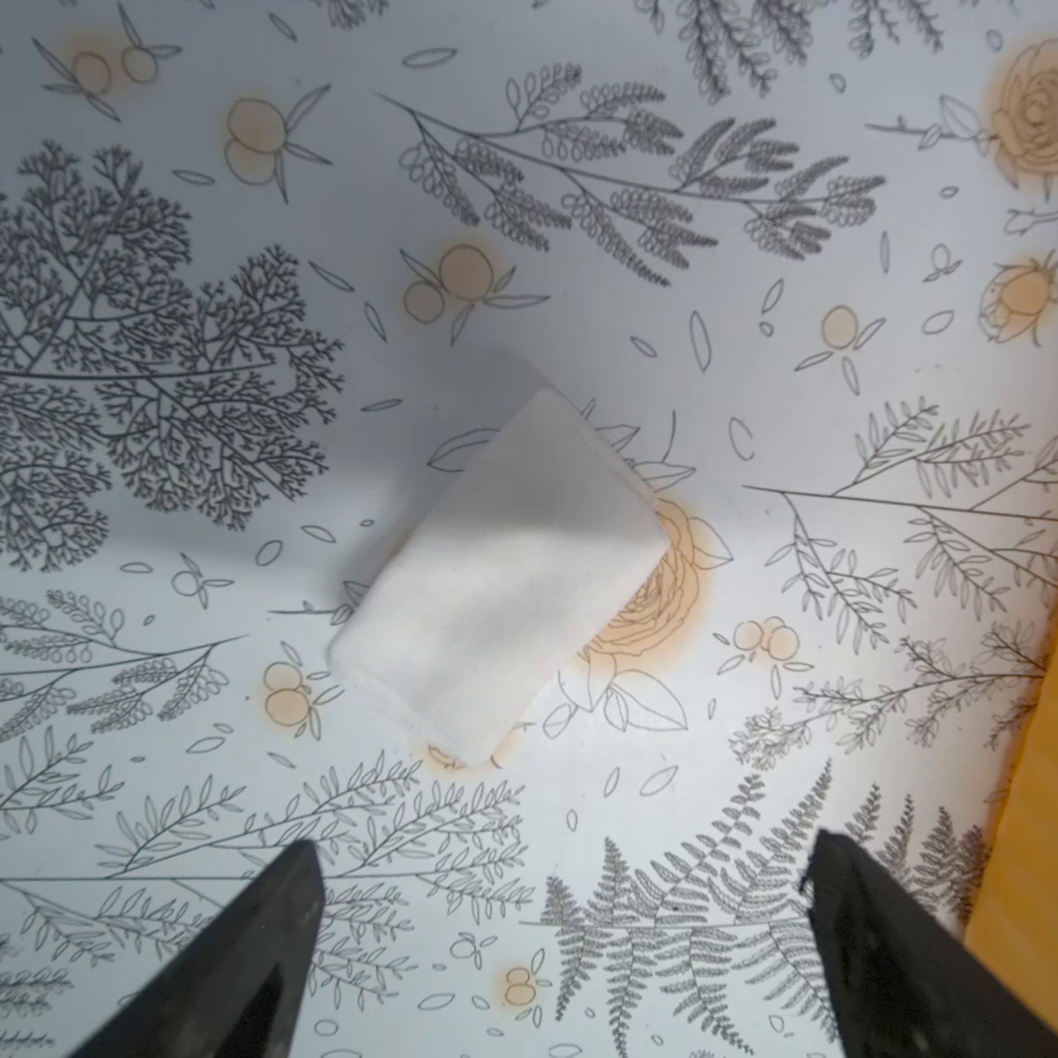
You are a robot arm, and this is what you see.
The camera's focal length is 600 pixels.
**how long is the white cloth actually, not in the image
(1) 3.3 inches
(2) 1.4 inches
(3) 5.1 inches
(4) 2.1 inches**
1

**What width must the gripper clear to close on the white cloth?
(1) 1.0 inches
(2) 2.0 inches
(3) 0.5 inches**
2

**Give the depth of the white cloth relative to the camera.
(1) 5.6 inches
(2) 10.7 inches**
1

